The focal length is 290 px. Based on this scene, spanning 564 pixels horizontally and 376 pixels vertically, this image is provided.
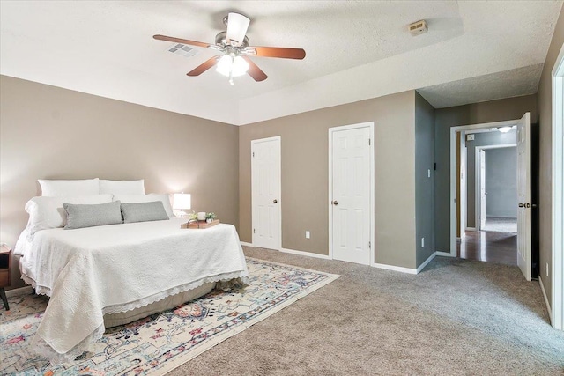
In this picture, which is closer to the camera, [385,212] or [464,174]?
[385,212]

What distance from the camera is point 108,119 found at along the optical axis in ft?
13.5

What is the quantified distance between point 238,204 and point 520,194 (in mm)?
4684

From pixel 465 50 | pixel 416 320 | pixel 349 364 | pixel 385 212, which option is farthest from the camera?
pixel 385 212

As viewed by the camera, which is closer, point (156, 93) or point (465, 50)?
point (465, 50)

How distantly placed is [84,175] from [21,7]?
1928 mm

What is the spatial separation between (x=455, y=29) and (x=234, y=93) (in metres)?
3.51

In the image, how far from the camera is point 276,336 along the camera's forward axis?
231cm

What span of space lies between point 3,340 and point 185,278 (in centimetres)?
138

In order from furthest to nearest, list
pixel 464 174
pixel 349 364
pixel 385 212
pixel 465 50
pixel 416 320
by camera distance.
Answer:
pixel 464 174 > pixel 385 212 > pixel 465 50 > pixel 416 320 > pixel 349 364

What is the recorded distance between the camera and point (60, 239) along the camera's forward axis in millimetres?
2557

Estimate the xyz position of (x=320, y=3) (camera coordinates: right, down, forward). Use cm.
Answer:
(35, -168, 266)

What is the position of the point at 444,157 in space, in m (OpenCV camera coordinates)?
(2.78, -0.53, 4.98)

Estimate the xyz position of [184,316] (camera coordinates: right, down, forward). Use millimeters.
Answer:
(-891, 1177, 2664)

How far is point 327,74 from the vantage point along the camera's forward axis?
4320 mm

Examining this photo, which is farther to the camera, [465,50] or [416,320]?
[465,50]

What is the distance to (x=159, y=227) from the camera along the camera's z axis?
318cm

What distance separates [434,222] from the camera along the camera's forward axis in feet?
16.3

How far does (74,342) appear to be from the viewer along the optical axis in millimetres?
1969

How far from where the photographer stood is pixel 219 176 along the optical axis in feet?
18.5

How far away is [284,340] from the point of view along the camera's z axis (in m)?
2.26

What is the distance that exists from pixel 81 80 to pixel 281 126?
3051mm

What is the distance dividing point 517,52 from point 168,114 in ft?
15.4
